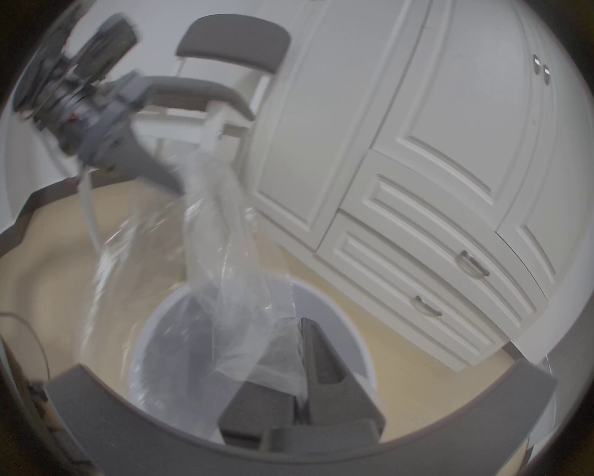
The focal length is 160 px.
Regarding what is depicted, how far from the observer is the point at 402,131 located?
0.308m

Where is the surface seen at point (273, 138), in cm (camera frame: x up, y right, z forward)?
(36.0, -8.6, 51.8)

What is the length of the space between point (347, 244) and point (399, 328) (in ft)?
1.186

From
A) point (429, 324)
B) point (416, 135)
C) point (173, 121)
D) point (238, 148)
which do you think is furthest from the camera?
point (238, 148)

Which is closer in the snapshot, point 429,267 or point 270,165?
point 429,267

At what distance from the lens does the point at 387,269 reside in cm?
43.0

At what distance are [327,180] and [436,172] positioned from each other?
0.293 m

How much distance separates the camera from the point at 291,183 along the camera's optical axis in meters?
0.534

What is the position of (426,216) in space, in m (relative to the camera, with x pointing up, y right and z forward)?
(0.054, 0.315, 0.326)

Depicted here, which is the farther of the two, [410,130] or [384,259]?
[384,259]

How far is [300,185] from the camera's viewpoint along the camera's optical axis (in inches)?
20.38

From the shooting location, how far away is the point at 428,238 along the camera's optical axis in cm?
33.5

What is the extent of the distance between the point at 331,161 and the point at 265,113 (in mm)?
336

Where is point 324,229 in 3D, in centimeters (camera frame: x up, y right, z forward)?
(2.9, 9.0, 51.2)

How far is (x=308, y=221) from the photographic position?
54.0 cm

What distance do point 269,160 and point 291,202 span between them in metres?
0.180

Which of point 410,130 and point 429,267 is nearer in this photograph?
point 410,130

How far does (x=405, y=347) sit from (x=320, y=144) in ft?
2.377

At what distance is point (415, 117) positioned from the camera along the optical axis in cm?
27.7

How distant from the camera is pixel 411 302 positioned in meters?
0.407

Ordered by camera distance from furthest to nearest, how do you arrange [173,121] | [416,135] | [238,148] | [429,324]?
1. [238,148]
2. [429,324]
3. [416,135]
4. [173,121]

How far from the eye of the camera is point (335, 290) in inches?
21.80

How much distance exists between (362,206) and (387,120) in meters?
0.239
